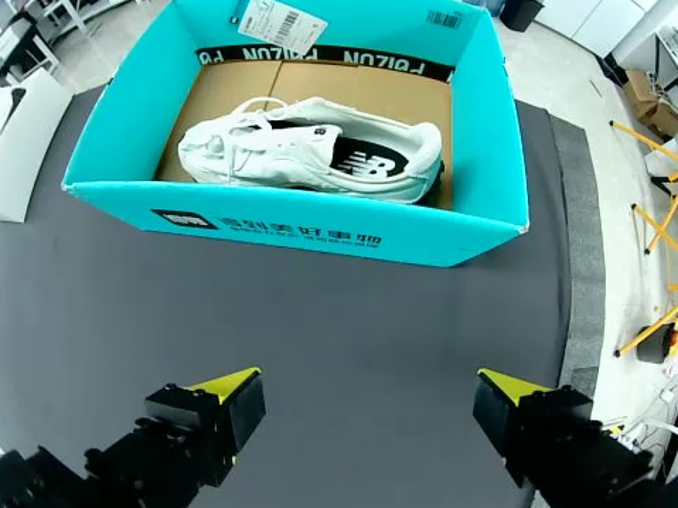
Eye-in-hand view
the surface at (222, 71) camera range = 0.377 meters
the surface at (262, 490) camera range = 0.272 meters
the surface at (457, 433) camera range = 0.284 meters
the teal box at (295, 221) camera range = 0.226 meters
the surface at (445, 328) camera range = 0.310 meters
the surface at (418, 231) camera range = 0.209 meters
